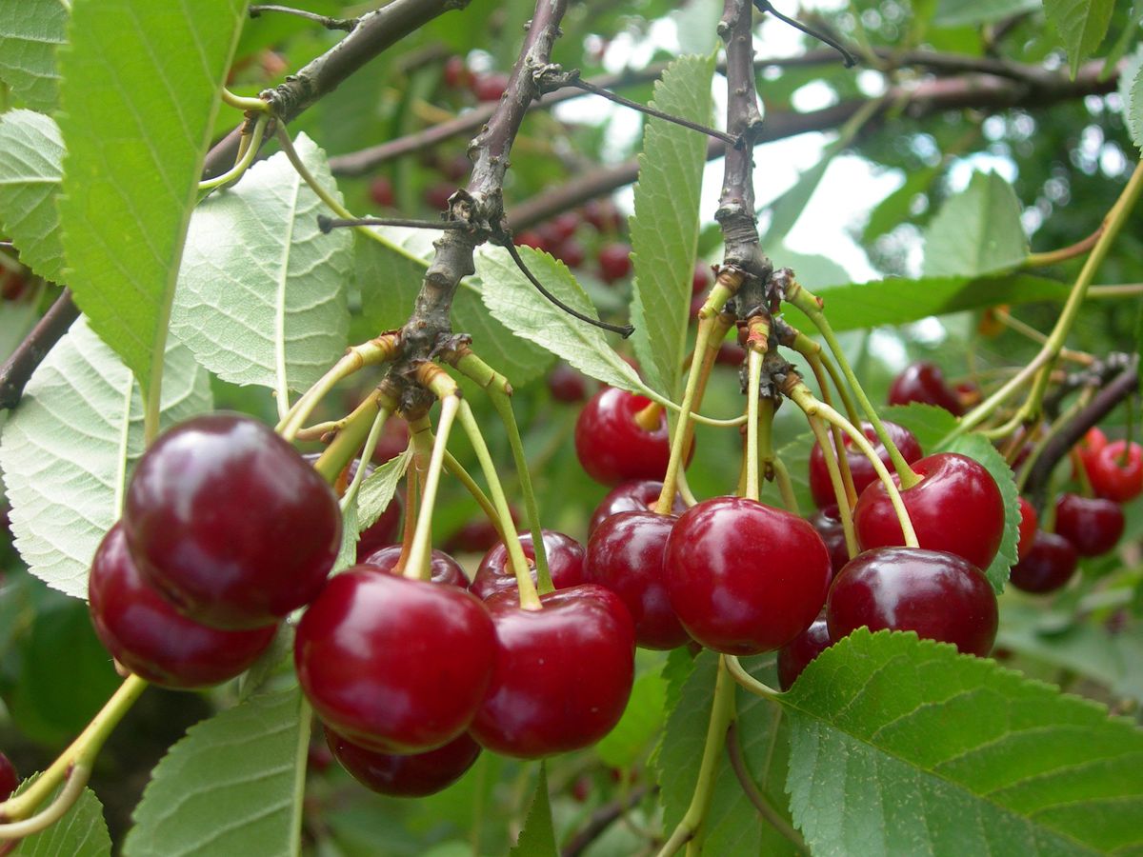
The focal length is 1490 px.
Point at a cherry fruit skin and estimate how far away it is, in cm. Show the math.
Position in the image: (394, 659)
Edges: (296, 636), (488, 680)
Apparent size = √((488 − 296)² + (680 − 636)²) = 197 px
Physical size ≈ 1.9 cm
Depth = focal length × physical size / apparent size = 1490 × 1.9 / 197 = 14.4 cm
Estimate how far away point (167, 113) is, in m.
0.159
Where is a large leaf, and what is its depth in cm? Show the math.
Position in the image: (669, 221)
Edges: (651, 385), (682, 59)
Apparent size = √((682 − 651)² + (385 − 59)²) = 327 px
Physical size ≈ 4.6 cm
Depth = focal length × physical size / apparent size = 1490 × 4.6 / 327 = 21.0 cm
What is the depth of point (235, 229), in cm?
21.6
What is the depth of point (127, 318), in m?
0.165
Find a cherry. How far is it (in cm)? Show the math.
Position in the image: (230, 521)
Edges: (149, 450), (315, 594)
Apparent size = √((315 − 149)² + (594 − 450)²) = 220 px
Physical size ≈ 2.1 cm
Depth = focal length × physical size / apparent size = 1490 × 2.1 / 220 = 14.2 cm
